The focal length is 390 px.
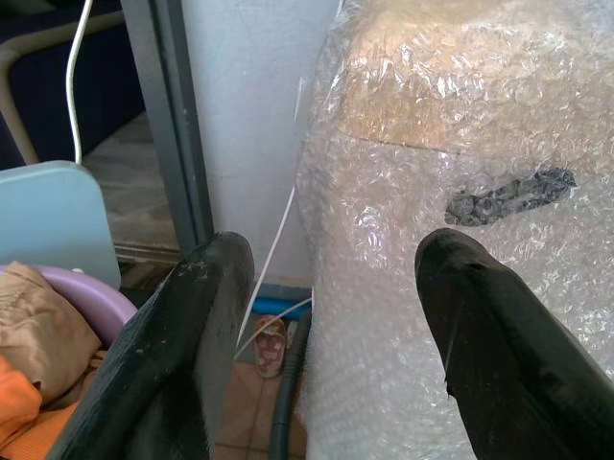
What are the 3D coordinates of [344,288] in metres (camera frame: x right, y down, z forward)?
(0.021, 0.038, 0.249)

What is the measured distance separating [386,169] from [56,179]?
39.2cm

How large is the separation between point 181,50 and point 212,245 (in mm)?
735

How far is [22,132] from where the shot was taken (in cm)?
124.8

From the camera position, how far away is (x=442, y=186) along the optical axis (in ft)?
0.615

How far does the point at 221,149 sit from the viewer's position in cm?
85.2

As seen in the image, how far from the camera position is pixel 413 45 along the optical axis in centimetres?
16.7

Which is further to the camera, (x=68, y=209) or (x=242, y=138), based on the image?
(x=242, y=138)

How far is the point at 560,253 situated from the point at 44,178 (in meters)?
0.473

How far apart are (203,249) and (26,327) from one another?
313 millimetres

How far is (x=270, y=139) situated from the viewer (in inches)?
32.59

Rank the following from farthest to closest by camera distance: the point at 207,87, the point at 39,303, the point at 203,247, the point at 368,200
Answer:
1. the point at 207,87
2. the point at 39,303
3. the point at 368,200
4. the point at 203,247

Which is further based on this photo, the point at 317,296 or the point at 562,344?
the point at 317,296

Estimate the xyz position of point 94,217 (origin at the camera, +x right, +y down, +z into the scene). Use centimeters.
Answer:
(-25.9, -1.4, 46.1)

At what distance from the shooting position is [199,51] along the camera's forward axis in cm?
73.1

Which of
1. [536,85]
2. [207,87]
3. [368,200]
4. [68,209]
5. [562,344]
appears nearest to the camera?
[562,344]

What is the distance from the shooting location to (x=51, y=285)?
0.374m

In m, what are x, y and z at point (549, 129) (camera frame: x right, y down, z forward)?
(0.101, -0.042, 0.165)

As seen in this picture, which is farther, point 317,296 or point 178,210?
point 178,210

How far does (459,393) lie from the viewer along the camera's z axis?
0.259 ft

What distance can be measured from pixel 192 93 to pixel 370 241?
26.62 inches

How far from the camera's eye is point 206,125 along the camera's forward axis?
822 millimetres

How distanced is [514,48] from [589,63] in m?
0.028
